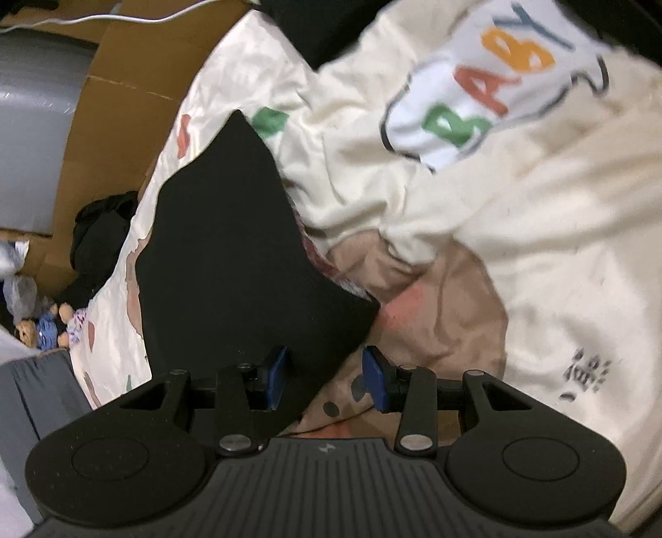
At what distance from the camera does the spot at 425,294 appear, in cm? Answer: 15.1cm.
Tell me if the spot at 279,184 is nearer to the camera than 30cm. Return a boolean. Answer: True
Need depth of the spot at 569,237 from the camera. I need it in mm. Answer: 105mm.
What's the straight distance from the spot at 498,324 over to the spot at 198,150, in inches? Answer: 15.2in.
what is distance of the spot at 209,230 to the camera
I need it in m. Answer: 0.238m.
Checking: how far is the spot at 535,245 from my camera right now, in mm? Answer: 116mm.
